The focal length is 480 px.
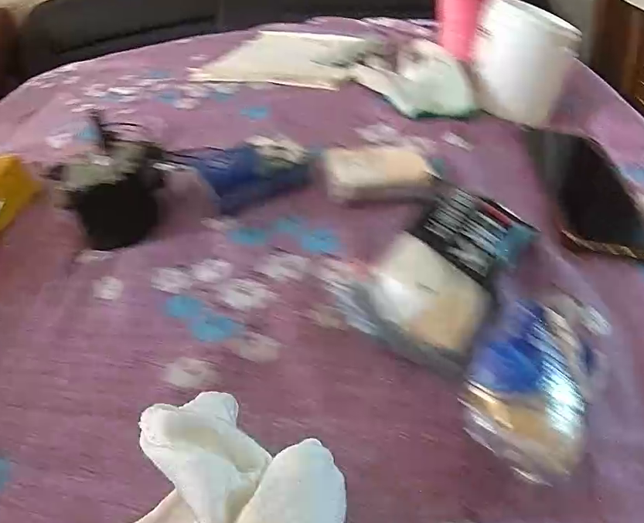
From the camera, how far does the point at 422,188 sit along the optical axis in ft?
1.003

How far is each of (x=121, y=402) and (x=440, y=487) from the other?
0.480ft

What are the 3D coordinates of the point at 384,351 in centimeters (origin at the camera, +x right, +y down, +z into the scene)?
(2.9, 4.1, 21.6)

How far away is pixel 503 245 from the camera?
22.6cm

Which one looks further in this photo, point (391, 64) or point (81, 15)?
point (81, 15)

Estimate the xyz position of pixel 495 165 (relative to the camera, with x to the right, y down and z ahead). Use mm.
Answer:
(132, -77, 343)

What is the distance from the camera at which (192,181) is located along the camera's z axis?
34.6 cm

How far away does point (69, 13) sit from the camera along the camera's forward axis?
4.630ft

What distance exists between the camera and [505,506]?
15.6 centimetres

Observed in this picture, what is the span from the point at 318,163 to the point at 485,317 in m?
0.192

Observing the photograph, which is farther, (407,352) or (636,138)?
(636,138)

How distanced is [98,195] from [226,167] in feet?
0.283

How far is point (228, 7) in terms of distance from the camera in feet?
4.604

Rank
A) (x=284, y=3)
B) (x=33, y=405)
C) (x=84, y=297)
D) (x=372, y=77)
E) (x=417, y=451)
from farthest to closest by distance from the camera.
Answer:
(x=284, y=3) > (x=372, y=77) > (x=84, y=297) > (x=33, y=405) > (x=417, y=451)

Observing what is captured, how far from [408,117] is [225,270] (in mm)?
228

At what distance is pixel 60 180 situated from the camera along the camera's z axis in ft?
0.893

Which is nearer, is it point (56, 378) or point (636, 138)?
point (56, 378)

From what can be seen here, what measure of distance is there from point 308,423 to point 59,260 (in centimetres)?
21.0

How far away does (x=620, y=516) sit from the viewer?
0.482 ft

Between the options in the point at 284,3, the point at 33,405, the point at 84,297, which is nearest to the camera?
the point at 33,405

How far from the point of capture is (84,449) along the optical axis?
0.590 ft

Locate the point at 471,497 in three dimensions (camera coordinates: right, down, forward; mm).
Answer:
(60, 87, 160)

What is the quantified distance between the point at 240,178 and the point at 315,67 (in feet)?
0.935
